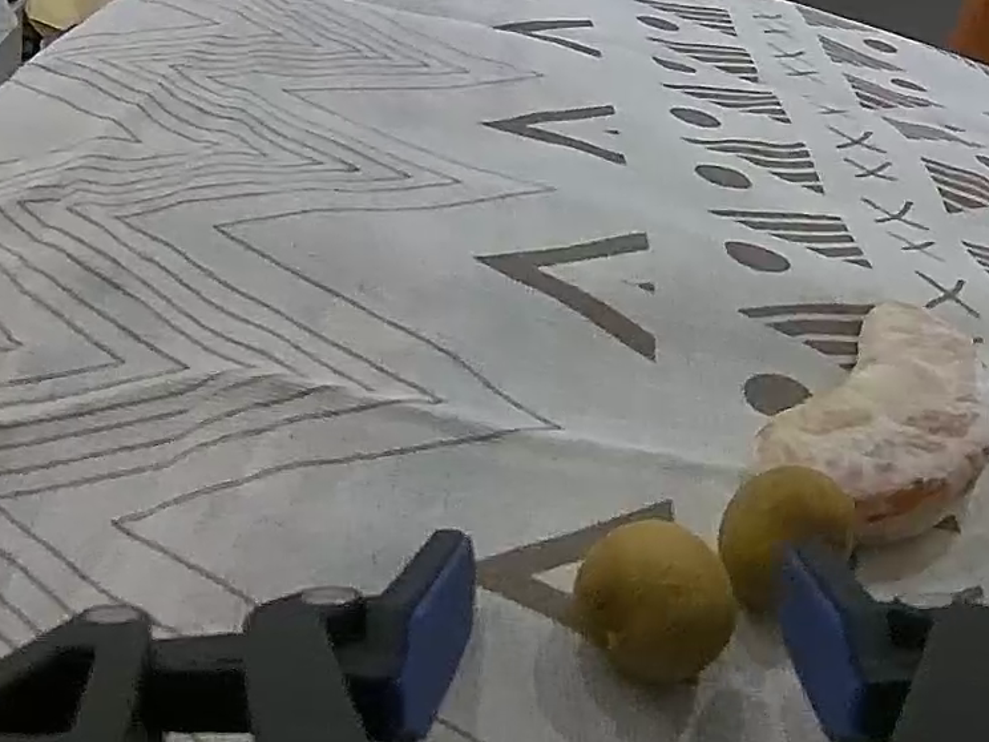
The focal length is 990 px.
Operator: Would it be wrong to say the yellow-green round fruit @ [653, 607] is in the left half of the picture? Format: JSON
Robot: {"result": "yes"}
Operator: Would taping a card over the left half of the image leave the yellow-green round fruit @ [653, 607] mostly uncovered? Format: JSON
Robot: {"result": "yes"}
